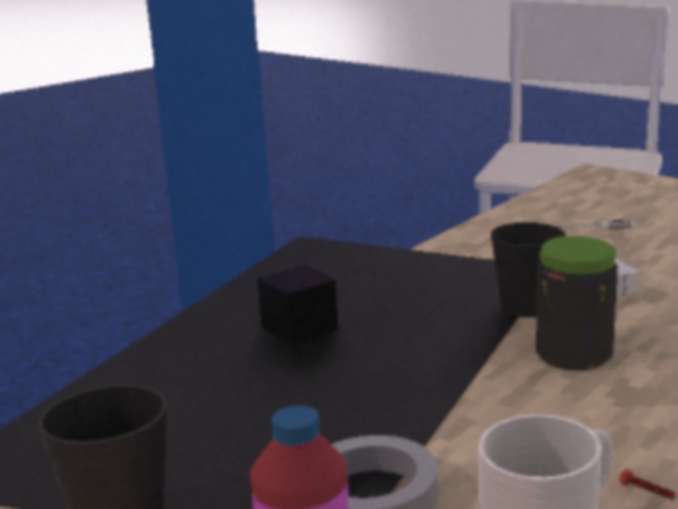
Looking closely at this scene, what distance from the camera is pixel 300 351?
1.073 metres

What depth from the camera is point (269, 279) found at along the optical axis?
3.624 ft

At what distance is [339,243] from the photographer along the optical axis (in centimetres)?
138.3

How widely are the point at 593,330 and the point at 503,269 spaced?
164 mm

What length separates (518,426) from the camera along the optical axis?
28.75 inches

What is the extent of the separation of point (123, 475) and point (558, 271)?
0.442 meters

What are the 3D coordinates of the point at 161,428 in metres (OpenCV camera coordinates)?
(-0.125, 0.128, 0.770)

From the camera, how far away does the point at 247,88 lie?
2.290m

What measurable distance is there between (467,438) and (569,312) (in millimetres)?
175

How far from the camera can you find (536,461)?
74.2cm

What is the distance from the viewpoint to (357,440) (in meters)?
0.847

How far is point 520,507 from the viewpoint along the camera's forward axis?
2.175 ft

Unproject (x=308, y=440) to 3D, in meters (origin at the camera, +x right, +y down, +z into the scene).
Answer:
(-0.019, 0.123, 0.673)

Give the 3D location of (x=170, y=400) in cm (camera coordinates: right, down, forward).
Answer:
(-15.4, 13.8, 99.1)

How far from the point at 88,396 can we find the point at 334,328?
1.161 feet

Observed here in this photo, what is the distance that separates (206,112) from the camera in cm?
239.5
